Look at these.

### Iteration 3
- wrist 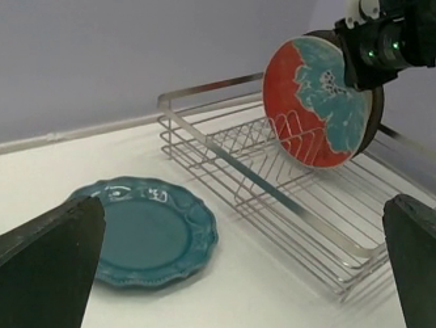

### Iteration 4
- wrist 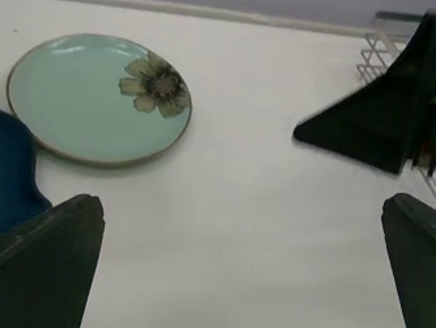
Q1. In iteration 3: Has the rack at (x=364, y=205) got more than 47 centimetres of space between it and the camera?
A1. Yes

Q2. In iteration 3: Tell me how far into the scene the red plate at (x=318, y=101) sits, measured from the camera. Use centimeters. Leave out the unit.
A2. 80.7

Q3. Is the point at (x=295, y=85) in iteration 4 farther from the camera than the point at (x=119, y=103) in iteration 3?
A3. No

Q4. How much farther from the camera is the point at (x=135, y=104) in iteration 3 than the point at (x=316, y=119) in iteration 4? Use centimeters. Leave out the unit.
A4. 58.5

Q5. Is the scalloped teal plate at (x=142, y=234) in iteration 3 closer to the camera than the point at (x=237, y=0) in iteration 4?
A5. Yes

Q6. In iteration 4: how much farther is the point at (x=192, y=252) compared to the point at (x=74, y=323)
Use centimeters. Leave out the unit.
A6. 36.8

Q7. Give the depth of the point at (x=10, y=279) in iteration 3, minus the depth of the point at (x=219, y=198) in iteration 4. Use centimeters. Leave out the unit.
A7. -44.9

